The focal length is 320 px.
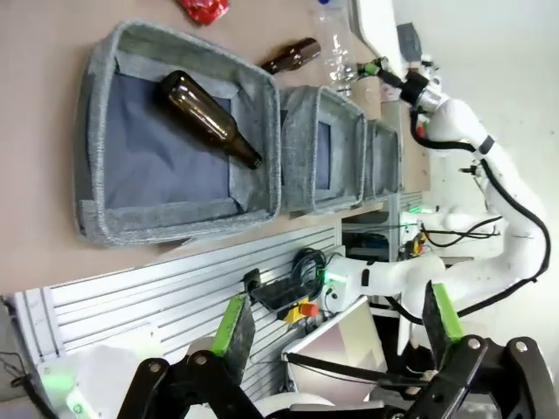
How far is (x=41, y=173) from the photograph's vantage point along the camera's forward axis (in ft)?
0.838

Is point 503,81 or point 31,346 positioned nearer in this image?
point 31,346

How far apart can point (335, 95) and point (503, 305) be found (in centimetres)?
317.3

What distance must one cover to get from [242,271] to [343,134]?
0.416 meters

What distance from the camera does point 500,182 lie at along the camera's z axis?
61.4 centimetres

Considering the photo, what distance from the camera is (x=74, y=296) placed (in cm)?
40.7

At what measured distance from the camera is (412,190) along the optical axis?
7.069ft

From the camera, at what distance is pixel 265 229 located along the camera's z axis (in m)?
0.571

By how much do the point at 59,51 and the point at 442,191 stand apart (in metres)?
3.373

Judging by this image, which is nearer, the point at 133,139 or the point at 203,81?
the point at 133,139

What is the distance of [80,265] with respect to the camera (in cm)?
29.5

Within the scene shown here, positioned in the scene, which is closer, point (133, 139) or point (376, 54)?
point (133, 139)

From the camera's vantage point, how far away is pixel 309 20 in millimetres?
681

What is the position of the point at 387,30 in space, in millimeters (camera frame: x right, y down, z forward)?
(535, -916, 1336)

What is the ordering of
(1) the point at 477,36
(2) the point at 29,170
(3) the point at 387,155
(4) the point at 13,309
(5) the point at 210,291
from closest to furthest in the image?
(2) the point at 29,170 < (4) the point at 13,309 < (5) the point at 210,291 < (3) the point at 387,155 < (1) the point at 477,36

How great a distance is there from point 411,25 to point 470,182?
70.28 inches

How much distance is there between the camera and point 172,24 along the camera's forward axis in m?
0.373

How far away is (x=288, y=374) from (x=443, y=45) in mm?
3260

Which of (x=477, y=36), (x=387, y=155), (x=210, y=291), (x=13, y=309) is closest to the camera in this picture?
(x=13, y=309)

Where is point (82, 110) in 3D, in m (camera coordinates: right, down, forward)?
(-0.203, -0.107, 0.268)

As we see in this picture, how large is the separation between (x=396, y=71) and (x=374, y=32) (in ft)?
1.146

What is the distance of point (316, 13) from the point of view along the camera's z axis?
2.314 ft

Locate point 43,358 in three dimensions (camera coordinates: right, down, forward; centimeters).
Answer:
(-35.9, 21.8, 34.6)
